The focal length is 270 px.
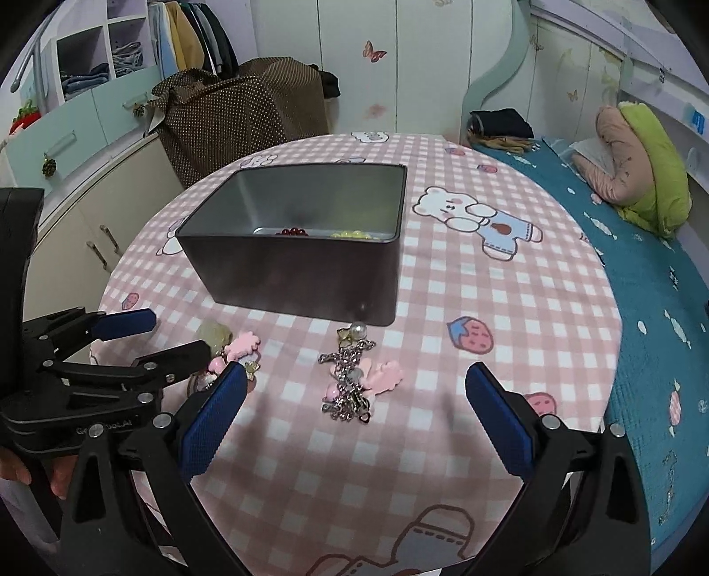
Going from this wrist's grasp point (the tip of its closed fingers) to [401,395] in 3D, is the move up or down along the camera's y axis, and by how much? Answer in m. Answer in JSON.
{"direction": "down", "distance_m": 0.023}

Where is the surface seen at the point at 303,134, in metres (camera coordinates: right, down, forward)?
(-0.188, -0.566, 0.886)

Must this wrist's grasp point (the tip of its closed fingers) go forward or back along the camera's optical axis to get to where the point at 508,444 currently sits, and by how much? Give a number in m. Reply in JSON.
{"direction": "back", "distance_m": 0.063}

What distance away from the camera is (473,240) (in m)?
0.223

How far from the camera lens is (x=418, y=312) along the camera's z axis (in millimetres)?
179

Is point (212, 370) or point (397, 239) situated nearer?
point (397, 239)

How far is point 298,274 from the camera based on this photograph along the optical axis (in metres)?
0.151

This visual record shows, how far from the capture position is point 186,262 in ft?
0.774

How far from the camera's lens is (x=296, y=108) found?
79.1 centimetres

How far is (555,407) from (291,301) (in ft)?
0.595

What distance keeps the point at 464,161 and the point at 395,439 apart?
1.208ft

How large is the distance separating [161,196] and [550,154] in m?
1.858

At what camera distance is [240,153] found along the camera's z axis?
75.7 cm

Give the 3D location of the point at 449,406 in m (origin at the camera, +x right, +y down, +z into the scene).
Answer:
(0.052, 0.064, 0.134)

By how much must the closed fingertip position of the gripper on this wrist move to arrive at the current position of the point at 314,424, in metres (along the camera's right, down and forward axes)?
(-0.022, 0.037, 0.005)

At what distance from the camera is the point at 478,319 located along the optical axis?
170 millimetres

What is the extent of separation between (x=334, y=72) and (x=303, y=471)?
5.222ft

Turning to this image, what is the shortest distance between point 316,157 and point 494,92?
1388mm

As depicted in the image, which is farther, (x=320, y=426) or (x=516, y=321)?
(x=516, y=321)

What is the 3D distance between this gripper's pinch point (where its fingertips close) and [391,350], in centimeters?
3.9

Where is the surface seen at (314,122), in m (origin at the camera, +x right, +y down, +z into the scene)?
(-0.158, -0.665, 0.943)

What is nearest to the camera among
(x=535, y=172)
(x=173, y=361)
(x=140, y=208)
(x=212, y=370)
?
(x=173, y=361)

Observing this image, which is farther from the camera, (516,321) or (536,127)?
(536,127)

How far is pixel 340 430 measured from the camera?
131mm

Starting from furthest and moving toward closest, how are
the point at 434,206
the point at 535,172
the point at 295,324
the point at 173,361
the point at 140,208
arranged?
the point at 535,172 → the point at 140,208 → the point at 434,206 → the point at 295,324 → the point at 173,361

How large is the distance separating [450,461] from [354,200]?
19.4 cm

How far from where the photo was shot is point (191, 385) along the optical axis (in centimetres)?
15.0
